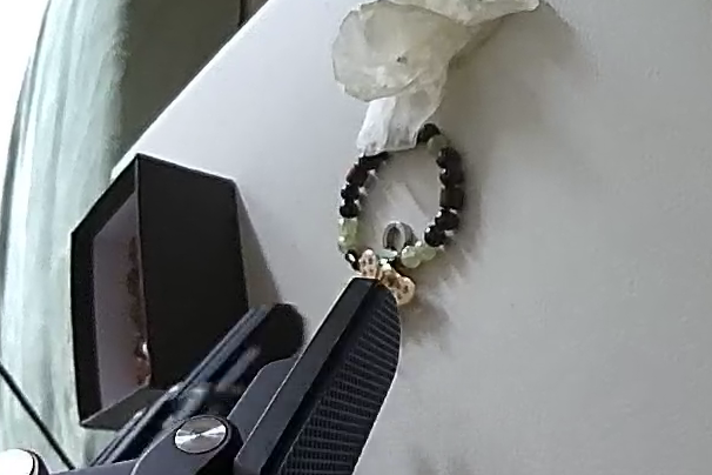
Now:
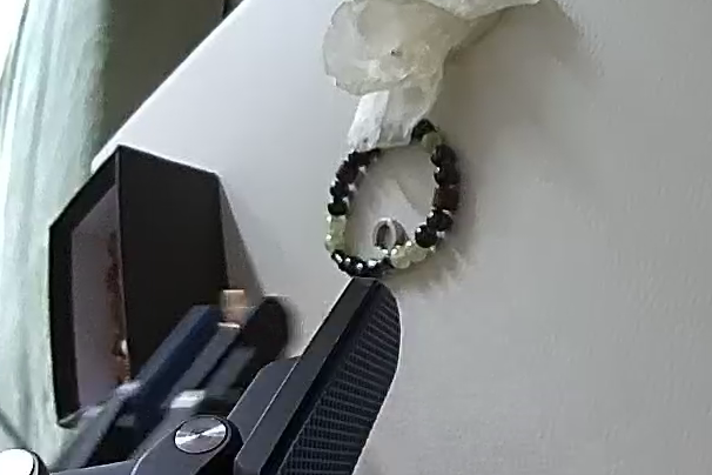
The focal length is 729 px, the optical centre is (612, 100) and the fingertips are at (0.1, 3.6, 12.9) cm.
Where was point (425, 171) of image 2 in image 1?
[431, 173]
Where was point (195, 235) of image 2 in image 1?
[213, 239]
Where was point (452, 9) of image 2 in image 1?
[454, 17]
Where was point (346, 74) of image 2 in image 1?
[354, 81]
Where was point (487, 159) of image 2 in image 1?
[489, 161]
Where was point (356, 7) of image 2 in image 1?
[363, 16]
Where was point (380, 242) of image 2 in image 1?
[390, 244]
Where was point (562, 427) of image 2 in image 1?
[560, 420]
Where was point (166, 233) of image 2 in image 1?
[184, 238]
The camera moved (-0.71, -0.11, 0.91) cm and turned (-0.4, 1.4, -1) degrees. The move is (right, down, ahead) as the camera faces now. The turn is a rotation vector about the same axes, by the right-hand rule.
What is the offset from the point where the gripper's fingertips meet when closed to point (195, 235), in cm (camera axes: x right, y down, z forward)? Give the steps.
Same point in image 1: (213, 239)
Lens distortion: too large to triangulate
Depth by eye ~ 29.7 cm
Right of the camera ~ -19.6 cm
Down from the camera ~ 6.3 cm
From the fingertips = (right, down, depth) - fingertips = (-19.6, 6.3, 29.7) - (0.1, 3.6, 12.9) = (-19.7, 2.7, 16.8) cm
Between the fingers? no
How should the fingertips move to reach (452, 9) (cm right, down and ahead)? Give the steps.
Same point in image 1: (454, 17)
Lens distortion: small
With the camera's turn undone = (454, 17) rotated by (0.4, -1.4, 1) degrees = (437, 8)
Shift in x = 437 - 452 = -15 px
Pixels from centre = 437 - 612 = -175 px
Depth = (focal length * move right - pixels from centre * move ahead) / shift = (729 * (-0.71) - (-175) * 0.91) / (-15) = (-517.59 - (-159.25)) / (-15) = -358.34 / (-15) = 23.9 cm
Right of the camera ~ -5.4 cm
Down from the camera ~ -3.0 cm
From the fingertips = (right, down, depth) - fingertips = (-5.4, -3.0, 23.9) - (0.1, 3.6, 12.9) = (-5.5, -6.6, 11.0) cm
Between the fingers? no
